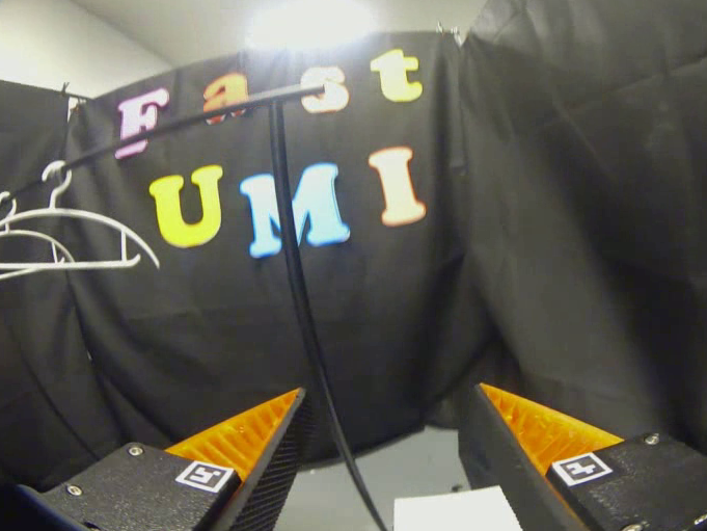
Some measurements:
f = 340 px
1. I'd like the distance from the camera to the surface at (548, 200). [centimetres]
It's about 67 centimetres away.
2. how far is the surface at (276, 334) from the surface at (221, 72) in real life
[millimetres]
Around 1229 millimetres.
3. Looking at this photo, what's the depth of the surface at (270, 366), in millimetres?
It's 1169 millimetres away.
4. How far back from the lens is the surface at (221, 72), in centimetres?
Estimated at 111 centimetres.
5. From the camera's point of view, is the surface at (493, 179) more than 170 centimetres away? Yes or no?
No.
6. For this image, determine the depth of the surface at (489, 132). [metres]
Around 0.93 metres.
